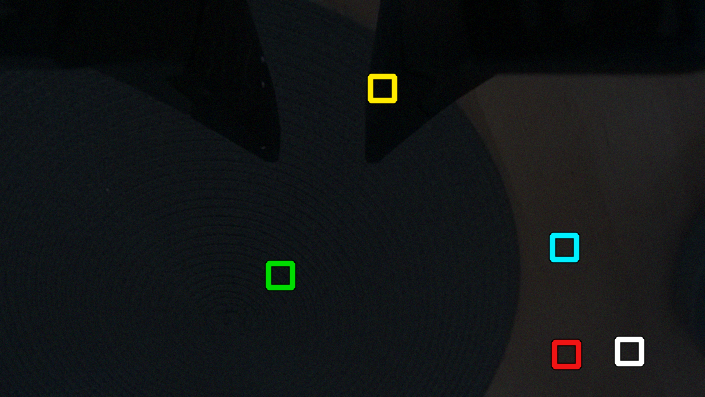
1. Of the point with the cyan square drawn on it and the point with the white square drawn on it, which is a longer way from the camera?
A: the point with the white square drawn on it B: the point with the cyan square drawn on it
A
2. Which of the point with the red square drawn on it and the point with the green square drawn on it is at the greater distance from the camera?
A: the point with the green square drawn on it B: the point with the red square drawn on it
B
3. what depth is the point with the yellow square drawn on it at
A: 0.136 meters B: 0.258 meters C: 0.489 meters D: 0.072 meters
D
